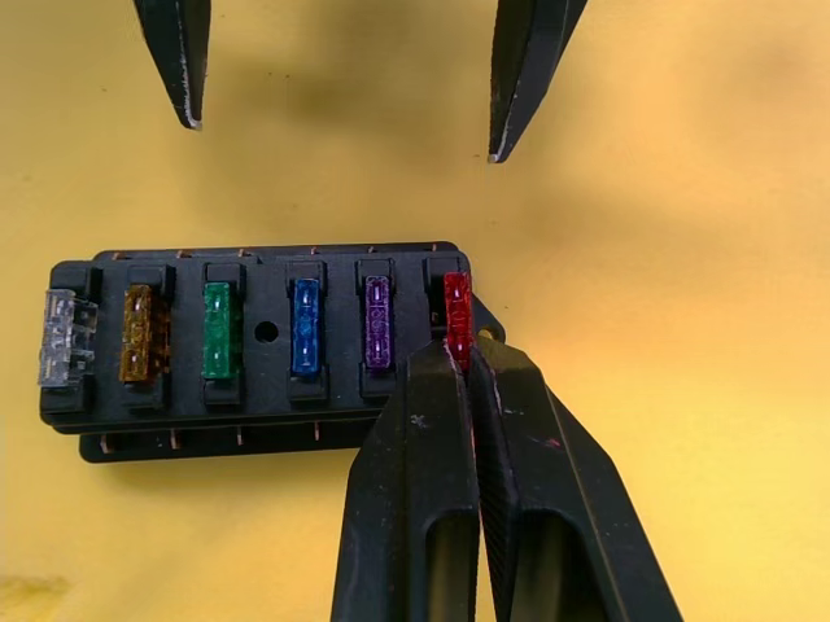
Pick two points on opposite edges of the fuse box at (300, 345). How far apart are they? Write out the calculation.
True size ≈ 10.2 cm
Opposite edges: (40, 360), (504, 335)
Apparent size = √((504 - 40)² + (360 - 335)²) = 465 px
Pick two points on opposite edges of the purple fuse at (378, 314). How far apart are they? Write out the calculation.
True size ≈ 2.1 cm
Opposite edges: (378, 276), (378, 369)
Apparent size = 369 - 276 = 93 px
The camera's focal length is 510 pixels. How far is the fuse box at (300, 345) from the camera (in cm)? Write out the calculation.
Depth = focal length · true size / apparent size = 510 · 10.2 / 465 = 11.2 cm
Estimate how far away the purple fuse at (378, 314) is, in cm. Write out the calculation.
Depth = focal length · true size / apparent size = 510 · 2.1 / 93 = 11.5 cm
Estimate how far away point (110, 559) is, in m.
0.123
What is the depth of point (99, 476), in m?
0.127
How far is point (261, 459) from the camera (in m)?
0.130
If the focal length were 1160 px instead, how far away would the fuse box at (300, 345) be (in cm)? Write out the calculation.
Depth = focal length · true size / apparent size = 1160 · 10.2 / 465 = 25.4 cm
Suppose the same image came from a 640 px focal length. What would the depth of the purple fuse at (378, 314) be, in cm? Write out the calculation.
Depth = focal length · true size / apparent size = 640 · 2.1 / 93 = 14.5 cm
